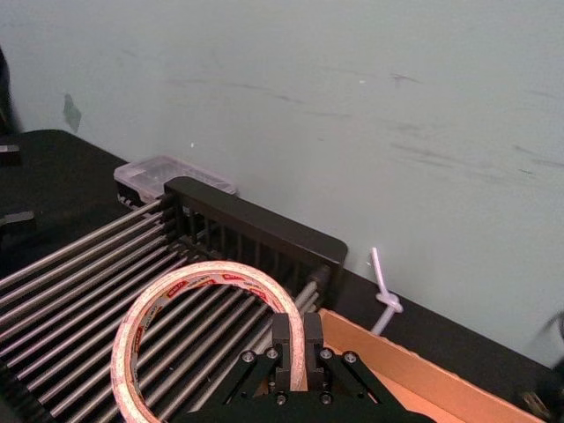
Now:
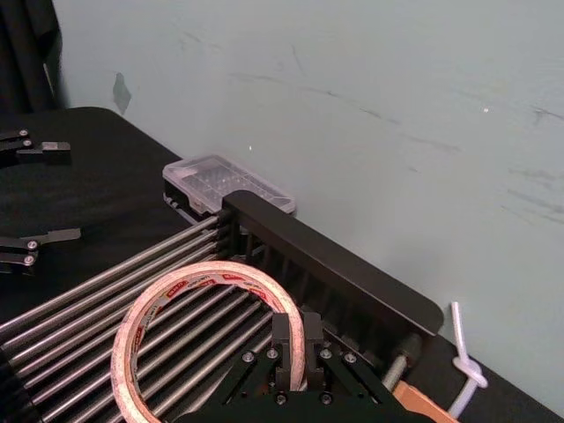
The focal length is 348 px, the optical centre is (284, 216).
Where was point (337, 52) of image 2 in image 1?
[246, 50]
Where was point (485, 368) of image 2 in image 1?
[400, 297]
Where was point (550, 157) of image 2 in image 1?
[412, 112]
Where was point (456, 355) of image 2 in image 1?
[379, 291]
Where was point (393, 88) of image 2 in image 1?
[293, 74]
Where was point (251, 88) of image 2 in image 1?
[184, 91]
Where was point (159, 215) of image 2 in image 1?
[114, 213]
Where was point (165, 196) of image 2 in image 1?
[119, 196]
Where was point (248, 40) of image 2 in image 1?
[174, 49]
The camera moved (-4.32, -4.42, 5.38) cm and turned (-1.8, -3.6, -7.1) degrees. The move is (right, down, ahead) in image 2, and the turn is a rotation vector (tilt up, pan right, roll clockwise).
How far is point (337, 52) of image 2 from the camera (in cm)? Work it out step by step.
In image 1: (246, 50)
Lens distortion: small
Corrected for the turn = (246, 50) rotated by (1.8, 3.6, 7.1) degrees = (289, 35)
Disparity in x = 289 - 337 = -48 px
Pixels from centre = 289 - 284 = 5 px
Depth = (focal length * move right - pixels from centre * move ahead) / disparity = (348 * (-4.32) - 5 * 5.38) / (-48) = (-1503.36 - 26.9) / (-48) = -1530.26 / (-48) = 31.9 cm
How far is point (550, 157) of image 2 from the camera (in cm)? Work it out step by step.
In image 1: (412, 112)
Lens distortion: small
Corrected for the turn = (412, 112) rotated by (1.8, 3.6, 7.1) degrees = (452, 116)
Disparity in x = 452 - 550 = -98 px
Pixels from centre = 452 - 284 = 168 px
Depth = (focal length * move right - pixels from centre * move ahead) / disparity = (348 * (-4.32) - 168 * 5.38) / (-98) = (-1503.36 - 903.84) / (-98) = -2407.2 / (-98) = 24.6 cm
